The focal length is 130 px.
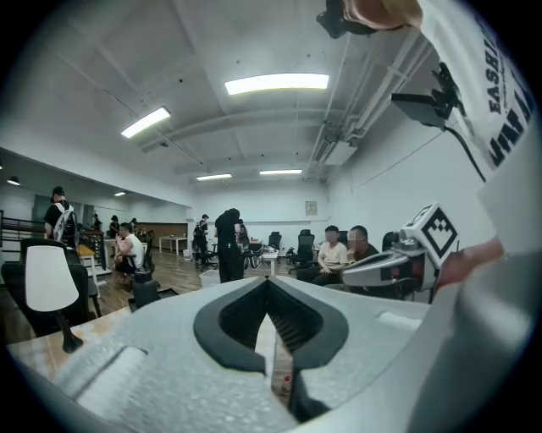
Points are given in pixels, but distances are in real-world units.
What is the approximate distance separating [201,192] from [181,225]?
68.85 inches

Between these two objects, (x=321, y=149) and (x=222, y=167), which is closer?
(x=321, y=149)

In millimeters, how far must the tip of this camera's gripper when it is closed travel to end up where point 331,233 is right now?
1803

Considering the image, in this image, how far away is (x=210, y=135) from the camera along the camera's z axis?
2826 mm

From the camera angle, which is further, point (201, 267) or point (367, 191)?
point (201, 267)

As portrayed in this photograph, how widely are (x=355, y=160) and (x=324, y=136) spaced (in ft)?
3.231

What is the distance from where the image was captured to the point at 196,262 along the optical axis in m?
3.800

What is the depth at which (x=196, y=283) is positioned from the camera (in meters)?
2.422

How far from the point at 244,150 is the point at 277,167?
1.251m

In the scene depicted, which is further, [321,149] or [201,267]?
[201,267]

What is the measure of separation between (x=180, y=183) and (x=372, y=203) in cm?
608.9

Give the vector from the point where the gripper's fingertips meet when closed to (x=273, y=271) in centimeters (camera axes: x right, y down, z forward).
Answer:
(7.6, 86.5, 186.9)

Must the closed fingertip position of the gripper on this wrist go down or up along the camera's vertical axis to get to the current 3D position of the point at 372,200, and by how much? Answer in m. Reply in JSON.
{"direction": "up", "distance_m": 0.366}

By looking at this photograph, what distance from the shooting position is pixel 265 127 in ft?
8.755

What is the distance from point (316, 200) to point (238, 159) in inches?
129.20

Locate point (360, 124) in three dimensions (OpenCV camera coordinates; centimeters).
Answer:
(149.8, -146.5, 155.3)

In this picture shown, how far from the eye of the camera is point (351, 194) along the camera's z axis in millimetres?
3136

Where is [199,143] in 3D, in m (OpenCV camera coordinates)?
(-1.904, -1.994, 3.051)

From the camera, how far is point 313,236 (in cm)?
340.5

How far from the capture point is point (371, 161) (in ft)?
7.056

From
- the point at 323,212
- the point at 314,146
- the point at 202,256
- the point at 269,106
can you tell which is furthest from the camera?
the point at 323,212

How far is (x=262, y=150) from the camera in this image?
354.1 centimetres

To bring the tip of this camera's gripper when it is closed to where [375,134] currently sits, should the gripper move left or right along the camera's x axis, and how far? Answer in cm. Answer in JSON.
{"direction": "right", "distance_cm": 212.8}

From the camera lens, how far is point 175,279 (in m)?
2.449

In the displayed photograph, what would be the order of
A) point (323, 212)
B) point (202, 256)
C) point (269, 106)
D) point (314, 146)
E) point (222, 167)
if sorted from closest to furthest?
1. point (269, 106)
2. point (314, 146)
3. point (202, 256)
4. point (222, 167)
5. point (323, 212)

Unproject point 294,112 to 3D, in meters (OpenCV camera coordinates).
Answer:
(0.535, -2.071, 2.168)

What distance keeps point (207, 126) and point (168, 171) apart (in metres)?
2.566
